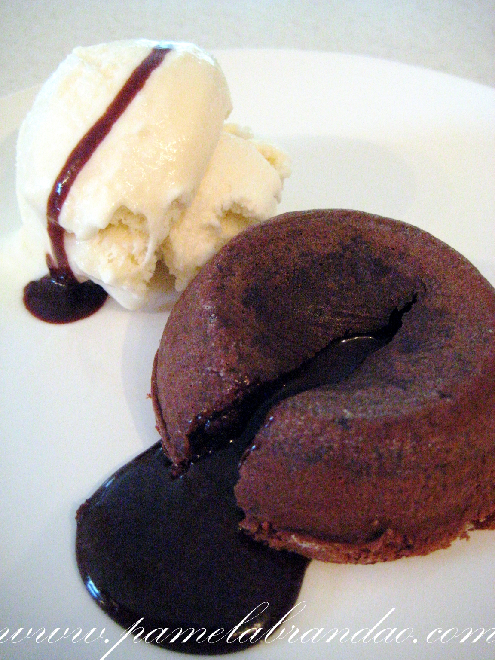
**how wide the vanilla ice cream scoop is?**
5.5 cm or so.

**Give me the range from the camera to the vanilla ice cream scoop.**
17.9 cm.

